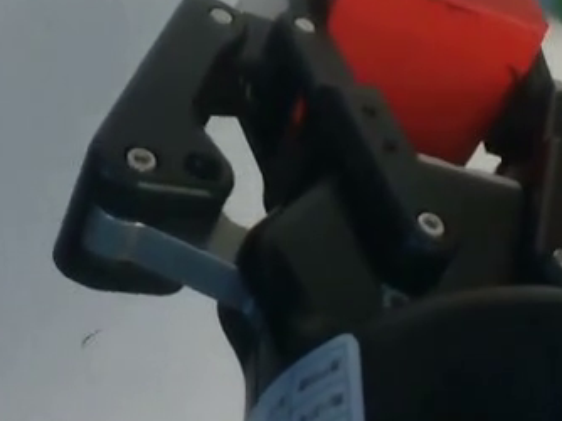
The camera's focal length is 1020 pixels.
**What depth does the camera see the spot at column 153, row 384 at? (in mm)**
That's 579 mm.

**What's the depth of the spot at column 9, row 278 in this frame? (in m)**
It's roughly 0.519 m from the lens.

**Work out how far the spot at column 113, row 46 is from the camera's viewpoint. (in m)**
It's roughly 0.444 m from the lens.

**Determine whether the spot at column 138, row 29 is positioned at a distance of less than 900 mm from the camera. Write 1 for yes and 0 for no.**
1

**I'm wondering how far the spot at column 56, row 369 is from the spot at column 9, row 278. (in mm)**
69 mm or so.

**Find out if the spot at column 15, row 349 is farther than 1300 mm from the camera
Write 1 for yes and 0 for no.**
0

